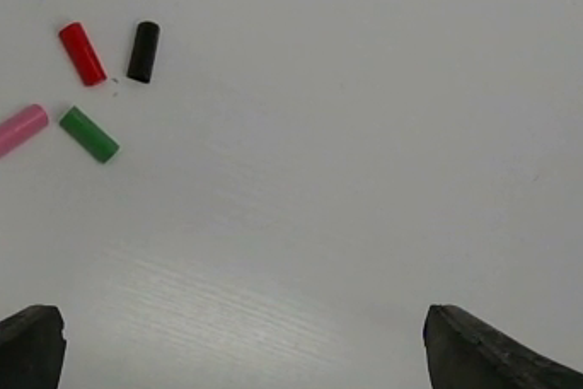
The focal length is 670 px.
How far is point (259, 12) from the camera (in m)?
0.392
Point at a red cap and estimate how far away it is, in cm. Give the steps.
Position in the image: (80, 53)
Edge pixels: (68, 26), (96, 84)
Size in the image = sqrt((96 - 68)**2 + (84 - 26)**2) = 64 px
True size ~ 3.1 cm
Distance from the camera = focal length * true size / size in the image = 670 * 3.1 / 64 = 32.5 cm
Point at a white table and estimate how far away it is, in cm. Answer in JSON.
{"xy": [435, 84], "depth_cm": 45.5}
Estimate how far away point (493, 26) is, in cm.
48.8
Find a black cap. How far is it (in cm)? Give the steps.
Position in the image: (145, 50)
Edge pixels: (137, 80), (150, 22)
Size in the image = sqrt((150 - 137)**2 + (80 - 22)**2) = 59 px
True size ~ 3.2 cm
Distance from the camera = focal length * true size / size in the image = 670 * 3.2 / 59 = 36.3 cm
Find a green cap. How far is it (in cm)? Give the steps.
Position in the image: (87, 135)
Edge pixels: (65, 113), (111, 156)
Size in the image = sqrt((111 - 65)**2 + (156 - 113)**2) = 63 px
True size ~ 3.0 cm
Distance from the camera = focal length * true size / size in the image = 670 * 3.0 / 63 = 31.9 cm
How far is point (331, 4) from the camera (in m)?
0.417
